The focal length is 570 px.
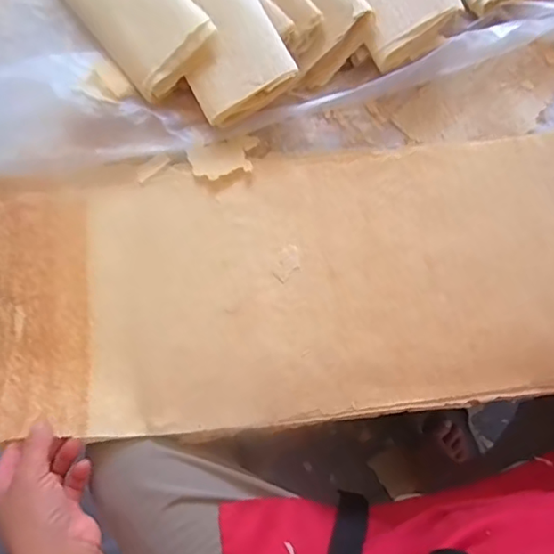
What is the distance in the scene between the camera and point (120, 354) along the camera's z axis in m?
0.554

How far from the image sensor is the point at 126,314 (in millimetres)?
563

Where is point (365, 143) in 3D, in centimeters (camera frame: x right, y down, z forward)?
(9.9, -13.9, 63.3)

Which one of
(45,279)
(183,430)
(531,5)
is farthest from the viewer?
(531,5)

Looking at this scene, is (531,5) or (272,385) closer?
(272,385)

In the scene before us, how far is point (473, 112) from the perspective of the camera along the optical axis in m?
0.641

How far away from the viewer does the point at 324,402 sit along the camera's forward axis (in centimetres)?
52.6

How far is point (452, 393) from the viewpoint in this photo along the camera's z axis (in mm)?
521

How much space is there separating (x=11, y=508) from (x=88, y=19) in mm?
538

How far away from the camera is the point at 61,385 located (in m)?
0.546

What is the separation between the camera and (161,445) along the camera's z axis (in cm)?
52.4

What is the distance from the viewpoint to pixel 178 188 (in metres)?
0.608

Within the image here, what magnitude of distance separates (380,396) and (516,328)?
0.151 metres

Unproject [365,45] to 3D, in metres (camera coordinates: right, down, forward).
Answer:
(0.099, -0.244, 0.643)

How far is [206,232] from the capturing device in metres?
0.586

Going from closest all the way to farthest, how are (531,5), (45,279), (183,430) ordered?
(183,430)
(45,279)
(531,5)

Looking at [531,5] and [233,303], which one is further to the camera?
[531,5]

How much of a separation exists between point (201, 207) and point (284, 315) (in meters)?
0.143

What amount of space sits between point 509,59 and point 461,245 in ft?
0.764

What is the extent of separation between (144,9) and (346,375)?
1.494 ft

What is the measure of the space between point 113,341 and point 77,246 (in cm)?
11.8

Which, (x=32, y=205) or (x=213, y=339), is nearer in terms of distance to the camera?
(x=213, y=339)

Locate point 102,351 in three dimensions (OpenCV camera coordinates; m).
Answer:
(-0.166, 0.077, 0.556)
